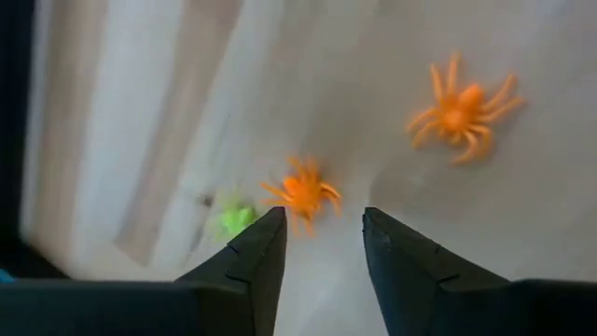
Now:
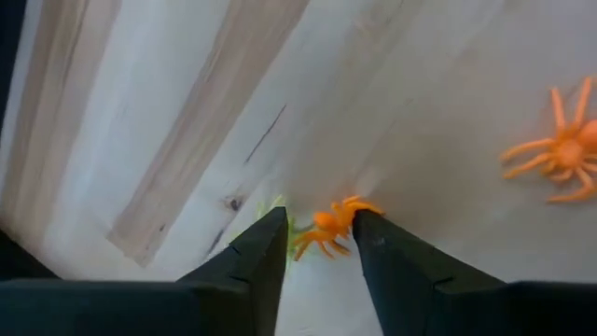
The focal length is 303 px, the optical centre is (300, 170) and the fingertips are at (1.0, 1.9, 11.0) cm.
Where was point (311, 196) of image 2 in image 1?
[265, 183]
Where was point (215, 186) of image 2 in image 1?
[191, 188]
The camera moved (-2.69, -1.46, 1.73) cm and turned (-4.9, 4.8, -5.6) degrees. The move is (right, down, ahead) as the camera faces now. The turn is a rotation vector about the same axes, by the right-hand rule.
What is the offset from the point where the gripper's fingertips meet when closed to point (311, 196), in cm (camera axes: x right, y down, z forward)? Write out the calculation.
Same point in image 1: (265, 183)
Lens distortion: small
Corrected for the turn = (265, 183) rotated by (4.9, -4.8, 5.6) degrees = (239, 152)
Shift in x = 239 − 311 = -72 px
Pixels from centre = 239 − 300 = -61 px
Depth = (focal length × move right − pixels from centre × move ahead) ÷ shift = (303 × (-2.69) − (-61) × 1.73) ÷ (-72) = (-815.07 − (-105.53)) ÷ (-72) = -709.54 ÷ (-72) = 9.9 cm
Right of the camera = (x − centre x) × depth ÷ focal length = (311 − 300) × 9.9 ÷ 303 = 0.4 cm
Down from the camera = (y − centre y) × depth ÷ focal length = (196 − 170) × 9.9 ÷ 303 = 0.8 cm
Offset = (right, down, depth) − fingertips = (0.4, 0.8, 9.9) − (1.0, 1.9, 11.0) = (-0.6, -1.1, -1.1) cm
Would the fingertips close on that exact spot? maybe
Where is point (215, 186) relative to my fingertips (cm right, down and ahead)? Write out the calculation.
Same point in image 1: (191, 188)
Lens distortion: small
Corrected for the turn = (191, 188) rotated by (4.9, -4.8, 5.6) degrees = (161, 150)
Shift in x = 161 − 215 = -54 px
Pixels from centre = 161 − 300 = -139 px
Depth = (focal length × move right − pixels from centre × move ahead) ÷ shift = (303 × (-2.69) − (-139) × 1.73) ÷ (-54) = (-815.07 − (-240.47)) ÷ (-54) = -574.6 ÷ (-54) = 10.6 cm
Right of the camera = (x − centre x) × depth ÷ focal length = (215 − 300) × 10.6 ÷ 303 = -3.0 cm
Down from the camera = (y − centre y) × depth ÷ focal length = (186 − 170) × 10.6 ÷ 303 = 0.6 cm
Offset = (right, down, depth) − fingertips = (-3.0, 0.6, 10.6) − (1.0, 1.9, 11.0) = (-4.0, -1.3, -0.4) cm
Would the fingertips close on that exact spot? maybe
